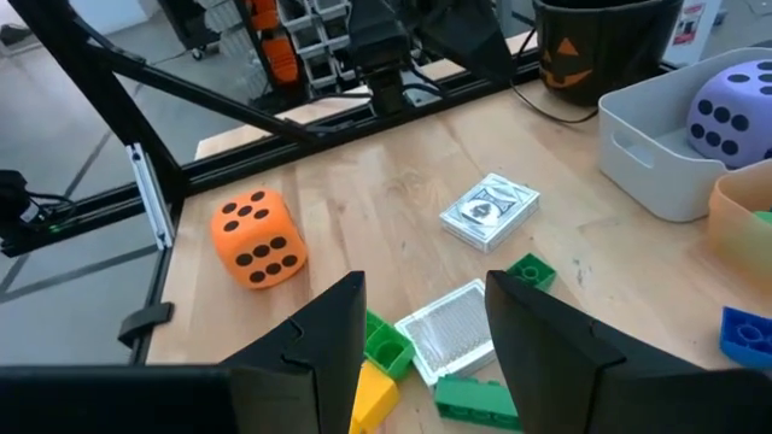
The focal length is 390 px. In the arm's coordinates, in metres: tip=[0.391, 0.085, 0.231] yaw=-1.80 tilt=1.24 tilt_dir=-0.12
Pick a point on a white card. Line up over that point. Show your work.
White card: pixel (449, 328)
Spot straight below the gripper: below the image
Gap right in the image: about -0.016 m
Gap up in the image: about 0.117 m
Image right, in the arm's axes = (cos(yaw), sin(yaw)) = (cos(-1.80), sin(-1.80)) = (-0.227, -0.974)
Image up, in the arm's axes = (-sin(yaw), cos(yaw)) = (0.974, -0.227)
Move = gap right * image right + gap up * image up = -0.016 * (-0.227, -0.974) + 0.117 * (0.974, -0.227) = (0.118, -0.011) m
Target = tip + move = (0.391, 0.085) + (0.118, -0.011) = (0.509, 0.074) m
Length of the move = sqrt(0.118^2 + (-0.011)^2) = 0.119 m
Lined up before moving (within 0.02 m)? 0.119 >= 0.02, so no
